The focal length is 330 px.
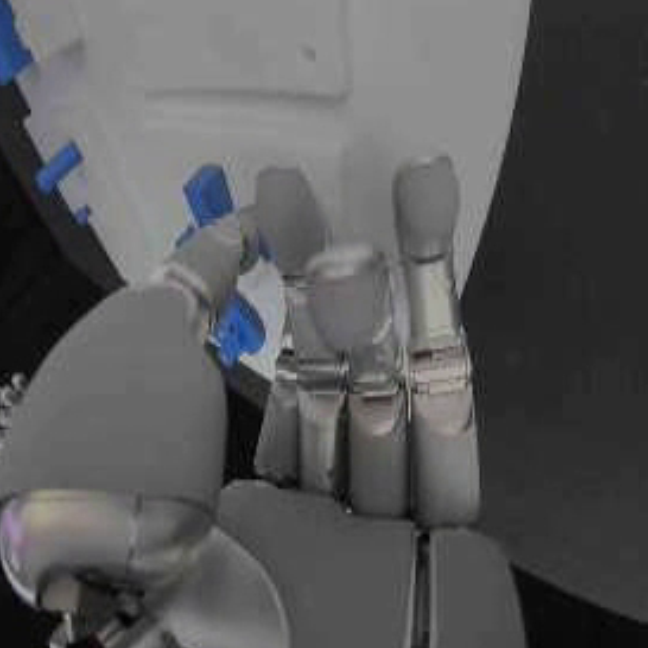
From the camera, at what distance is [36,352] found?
800 mm

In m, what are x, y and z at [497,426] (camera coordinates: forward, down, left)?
(0.190, 0.050, -0.109)

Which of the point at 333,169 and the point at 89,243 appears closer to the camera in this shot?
the point at 333,169

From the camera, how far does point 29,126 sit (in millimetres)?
220

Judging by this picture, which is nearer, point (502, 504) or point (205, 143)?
point (205, 143)

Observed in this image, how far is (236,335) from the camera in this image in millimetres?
232

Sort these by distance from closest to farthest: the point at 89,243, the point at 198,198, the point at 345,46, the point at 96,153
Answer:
1. the point at 345,46
2. the point at 198,198
3. the point at 96,153
4. the point at 89,243

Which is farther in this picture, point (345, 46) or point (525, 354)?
point (525, 354)

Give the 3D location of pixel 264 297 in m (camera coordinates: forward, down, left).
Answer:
(0.213, -0.014, 0.039)

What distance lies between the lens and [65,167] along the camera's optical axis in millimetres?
190

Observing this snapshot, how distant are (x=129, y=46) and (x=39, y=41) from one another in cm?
9.5

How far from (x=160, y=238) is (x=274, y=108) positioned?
0.165 metres

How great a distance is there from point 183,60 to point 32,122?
0.271m

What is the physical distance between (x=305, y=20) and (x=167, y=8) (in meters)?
0.059

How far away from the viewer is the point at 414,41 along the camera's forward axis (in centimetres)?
7.7

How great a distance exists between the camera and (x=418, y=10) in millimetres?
71

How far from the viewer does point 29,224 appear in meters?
0.912

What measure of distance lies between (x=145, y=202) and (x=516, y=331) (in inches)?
9.46

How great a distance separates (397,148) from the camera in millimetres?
103

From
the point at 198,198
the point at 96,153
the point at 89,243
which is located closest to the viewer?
the point at 198,198

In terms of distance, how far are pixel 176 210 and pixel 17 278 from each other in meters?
1.363

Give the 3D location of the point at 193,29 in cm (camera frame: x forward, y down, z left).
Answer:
(9.3, -8.7, 4.4)

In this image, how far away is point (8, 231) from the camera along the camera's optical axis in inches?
32.78
